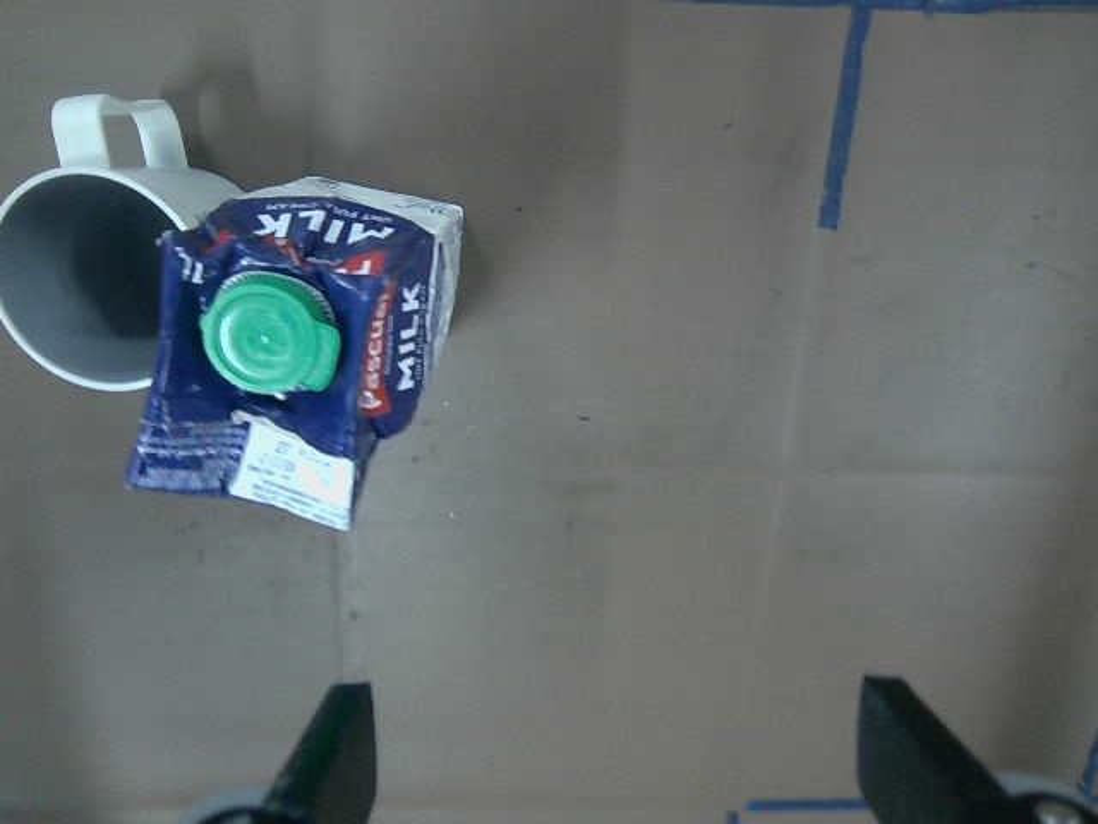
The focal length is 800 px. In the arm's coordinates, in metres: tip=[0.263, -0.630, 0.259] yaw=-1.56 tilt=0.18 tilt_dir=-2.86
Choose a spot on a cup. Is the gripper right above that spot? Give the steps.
Cup: pixel (81, 227)
Spot straight below the gripper: (553, 388)
Offset right in the picture ≈ -0.192 m
Offset up in the picture ≈ 0.088 m
Picture right, in the arm's axes = (cos(yaw), sin(yaw)) = (cos(-1.56), sin(-1.56)) = (0.011, -1.000)
Picture up, in the arm's axes = (-sin(yaw), cos(yaw)) = (1.000, 0.011)
Move = offset right × picture right + offset up × picture up = -0.192 × (0.011, -1.000) + 0.088 × (1.000, 0.011) = (0.086, 0.193) m
Target = tip + move = (0.263, -0.630) + (0.086, 0.193) = (0.349, -0.437) m
Distance to move = √(0.086² + 0.193²) = 0.211 m
Lined up (within 0.02 m)? 0.211 ≥ 0.02, so no
